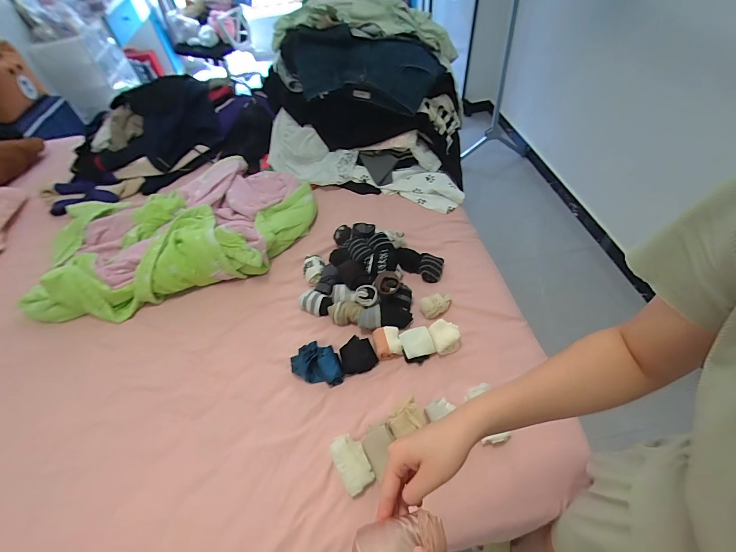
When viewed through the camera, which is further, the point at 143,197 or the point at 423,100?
the point at 143,197

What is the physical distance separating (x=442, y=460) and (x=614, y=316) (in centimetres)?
162.5

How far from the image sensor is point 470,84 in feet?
7.71

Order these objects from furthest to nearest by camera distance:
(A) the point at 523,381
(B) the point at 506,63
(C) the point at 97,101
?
(C) the point at 97,101
(B) the point at 506,63
(A) the point at 523,381

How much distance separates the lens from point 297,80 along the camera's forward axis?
1115 millimetres

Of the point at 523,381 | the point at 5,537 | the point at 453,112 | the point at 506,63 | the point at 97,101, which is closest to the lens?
the point at 523,381

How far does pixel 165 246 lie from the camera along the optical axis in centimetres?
93.1

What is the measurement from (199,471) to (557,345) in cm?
148.5

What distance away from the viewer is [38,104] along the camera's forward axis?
5.722ft

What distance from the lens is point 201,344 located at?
2.861 ft

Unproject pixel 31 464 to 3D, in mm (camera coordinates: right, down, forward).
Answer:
(-729, 408, 738)

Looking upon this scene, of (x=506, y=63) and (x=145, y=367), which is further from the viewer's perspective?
(x=506, y=63)

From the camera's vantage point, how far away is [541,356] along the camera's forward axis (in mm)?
761

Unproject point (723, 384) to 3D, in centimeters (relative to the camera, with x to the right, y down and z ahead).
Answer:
(23.9, 7.3, 22.9)

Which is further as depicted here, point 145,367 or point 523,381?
point 145,367

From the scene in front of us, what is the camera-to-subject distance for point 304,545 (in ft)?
2.02

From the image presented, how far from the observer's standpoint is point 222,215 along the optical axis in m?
1.09

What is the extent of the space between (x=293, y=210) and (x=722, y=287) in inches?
39.05

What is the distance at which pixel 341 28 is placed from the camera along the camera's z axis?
1.03 m

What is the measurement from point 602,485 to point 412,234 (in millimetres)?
727

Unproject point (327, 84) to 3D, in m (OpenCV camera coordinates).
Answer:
(-0.126, -0.598, 1.063)

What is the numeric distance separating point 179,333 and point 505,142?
2.13 meters

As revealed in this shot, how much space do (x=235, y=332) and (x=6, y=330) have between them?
70.1 cm
